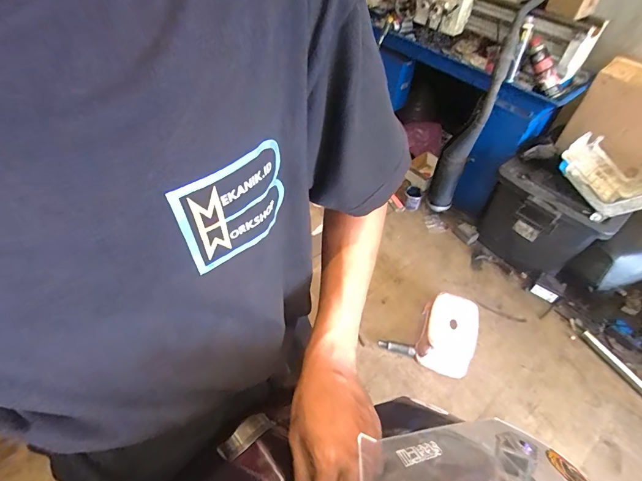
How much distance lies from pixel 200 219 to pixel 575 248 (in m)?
1.646

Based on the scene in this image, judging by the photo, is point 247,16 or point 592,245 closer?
point 247,16

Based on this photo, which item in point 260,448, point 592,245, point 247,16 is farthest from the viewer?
point 592,245

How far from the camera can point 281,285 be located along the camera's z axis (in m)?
0.330

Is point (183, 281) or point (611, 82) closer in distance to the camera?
point (183, 281)

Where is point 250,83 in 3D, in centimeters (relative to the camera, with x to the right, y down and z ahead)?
(-3.9, -8.6, 19.3)

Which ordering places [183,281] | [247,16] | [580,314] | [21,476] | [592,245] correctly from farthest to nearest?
[580,314] > [592,245] > [21,476] > [183,281] > [247,16]

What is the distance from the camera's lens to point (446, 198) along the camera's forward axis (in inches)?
74.83

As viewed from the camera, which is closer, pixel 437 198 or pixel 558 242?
pixel 558 242

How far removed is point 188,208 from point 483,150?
5.963ft

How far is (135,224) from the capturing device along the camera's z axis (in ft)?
0.621

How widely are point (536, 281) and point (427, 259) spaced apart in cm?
51.0

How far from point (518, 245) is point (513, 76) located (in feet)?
2.496

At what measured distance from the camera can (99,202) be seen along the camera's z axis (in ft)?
0.566

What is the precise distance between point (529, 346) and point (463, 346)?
36.2cm

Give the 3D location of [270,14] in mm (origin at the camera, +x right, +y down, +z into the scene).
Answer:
(-26, -117, 183)

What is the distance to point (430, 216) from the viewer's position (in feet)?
6.606

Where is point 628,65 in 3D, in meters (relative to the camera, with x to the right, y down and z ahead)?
(1.217, -0.693, 1.395)

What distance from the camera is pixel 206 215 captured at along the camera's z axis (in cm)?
20.9

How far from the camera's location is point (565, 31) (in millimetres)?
1391

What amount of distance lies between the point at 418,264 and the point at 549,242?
561mm

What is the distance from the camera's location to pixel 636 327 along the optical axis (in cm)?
147.6

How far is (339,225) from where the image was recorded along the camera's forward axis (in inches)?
15.03
